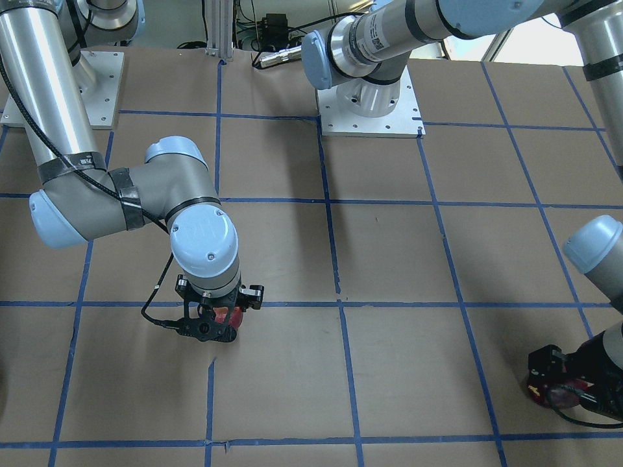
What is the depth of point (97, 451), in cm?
72.1
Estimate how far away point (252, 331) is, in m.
0.831
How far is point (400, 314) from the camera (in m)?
0.861
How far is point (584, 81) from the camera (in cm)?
122.1
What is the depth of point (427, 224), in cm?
96.2
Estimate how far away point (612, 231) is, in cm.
57.4
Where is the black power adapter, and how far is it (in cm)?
(274, 30), 223.6 cm
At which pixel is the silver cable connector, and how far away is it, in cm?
(279, 57), 117.1 cm
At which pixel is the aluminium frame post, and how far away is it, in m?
(219, 12), 1.089 m
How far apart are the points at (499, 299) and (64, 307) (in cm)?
83.0
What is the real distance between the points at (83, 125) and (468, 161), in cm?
87.0
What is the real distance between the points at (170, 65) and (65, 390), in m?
0.815
